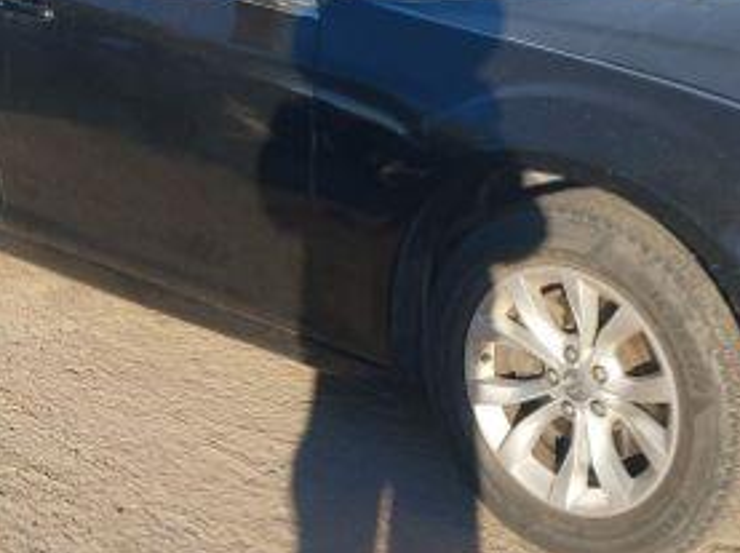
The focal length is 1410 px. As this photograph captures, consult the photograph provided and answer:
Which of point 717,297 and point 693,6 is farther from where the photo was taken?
point 693,6

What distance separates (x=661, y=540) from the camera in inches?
119

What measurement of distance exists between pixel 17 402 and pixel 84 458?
416mm

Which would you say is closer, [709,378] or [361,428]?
[709,378]

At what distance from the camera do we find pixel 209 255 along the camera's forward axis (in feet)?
12.4

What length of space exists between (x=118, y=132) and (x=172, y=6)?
40 cm

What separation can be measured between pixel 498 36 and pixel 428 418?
1140mm

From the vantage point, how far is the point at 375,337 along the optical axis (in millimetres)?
3490

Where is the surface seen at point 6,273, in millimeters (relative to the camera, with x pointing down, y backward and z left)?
(-14, -5026, 1263)

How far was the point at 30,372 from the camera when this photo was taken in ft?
13.9

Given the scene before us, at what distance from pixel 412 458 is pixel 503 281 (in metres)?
0.73

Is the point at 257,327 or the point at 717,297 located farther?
the point at 257,327

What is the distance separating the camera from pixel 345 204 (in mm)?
3409

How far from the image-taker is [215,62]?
3.62 m

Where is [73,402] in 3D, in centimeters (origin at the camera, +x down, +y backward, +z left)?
(35, -405, 83)

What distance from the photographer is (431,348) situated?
3.36 meters

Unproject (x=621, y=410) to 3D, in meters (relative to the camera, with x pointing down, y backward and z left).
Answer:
(0.29, -3.05, -0.54)

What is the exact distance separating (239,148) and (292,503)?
895mm

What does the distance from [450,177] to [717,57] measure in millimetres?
663

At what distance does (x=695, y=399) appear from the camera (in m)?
2.87

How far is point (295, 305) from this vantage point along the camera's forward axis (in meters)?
3.64
